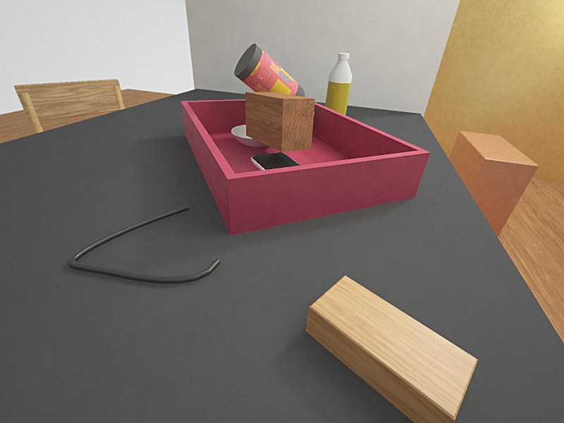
Ranking the bottle @ [265, 74] and the spot at pixel [223, 213] by depth, the farther comes out as the bottle @ [265, 74].
The distance between the lens and the block @ [392, 352] is 0.19 m.
As far as I can tell, the spot at pixel [194, 105] is 0.61 m from the camera.
Along the camera's viewing axis, the spot at pixel [180, 201] is 0.40 m out.
The spot at pixel [191, 123] sits 0.50 m from the camera.
The spot at pixel [147, 157] appears at a camera distance of 0.53 m.
